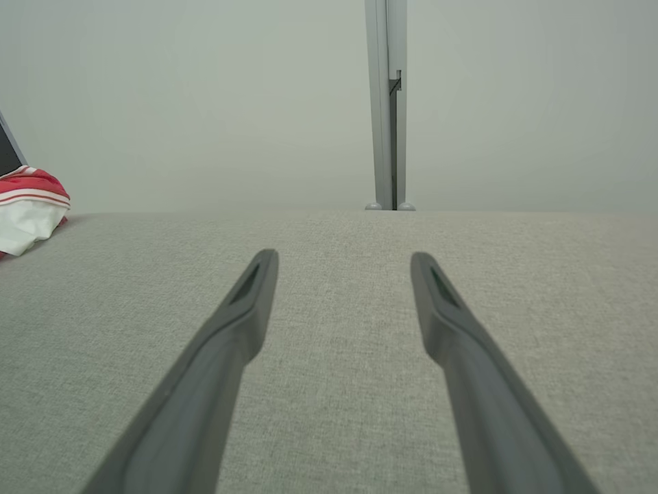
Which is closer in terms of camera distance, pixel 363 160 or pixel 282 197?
pixel 363 160

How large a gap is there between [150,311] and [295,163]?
0.506 meters

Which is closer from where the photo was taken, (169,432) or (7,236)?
(169,432)

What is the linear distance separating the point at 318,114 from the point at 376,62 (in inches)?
5.73

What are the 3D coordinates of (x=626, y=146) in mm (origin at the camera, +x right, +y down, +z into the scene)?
(521, -176, 540)

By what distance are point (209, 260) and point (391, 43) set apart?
488 mm

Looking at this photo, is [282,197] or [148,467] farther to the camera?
[282,197]

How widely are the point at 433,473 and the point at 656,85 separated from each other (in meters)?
0.687

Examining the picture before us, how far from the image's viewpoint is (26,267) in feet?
1.301

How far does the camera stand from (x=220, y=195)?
0.824 metres

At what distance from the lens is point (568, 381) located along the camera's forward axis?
0.186 meters

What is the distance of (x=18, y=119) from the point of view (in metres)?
0.874

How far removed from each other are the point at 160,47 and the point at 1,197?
416 millimetres

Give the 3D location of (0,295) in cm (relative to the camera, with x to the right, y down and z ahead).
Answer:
(-33.6, 4.9, 34.7)

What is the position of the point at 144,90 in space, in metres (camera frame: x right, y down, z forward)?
(-0.401, -0.341, 0.737)

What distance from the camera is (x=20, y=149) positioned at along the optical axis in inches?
36.30

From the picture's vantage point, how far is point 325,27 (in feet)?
1.915

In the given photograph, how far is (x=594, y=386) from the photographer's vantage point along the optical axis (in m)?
0.181

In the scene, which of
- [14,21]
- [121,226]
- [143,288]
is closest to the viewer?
[143,288]

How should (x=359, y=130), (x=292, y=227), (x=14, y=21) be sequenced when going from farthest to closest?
(x=14, y=21) → (x=359, y=130) → (x=292, y=227)

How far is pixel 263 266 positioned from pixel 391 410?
0.443 ft

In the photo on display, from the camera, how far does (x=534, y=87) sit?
538 millimetres

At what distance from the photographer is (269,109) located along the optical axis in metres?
0.684
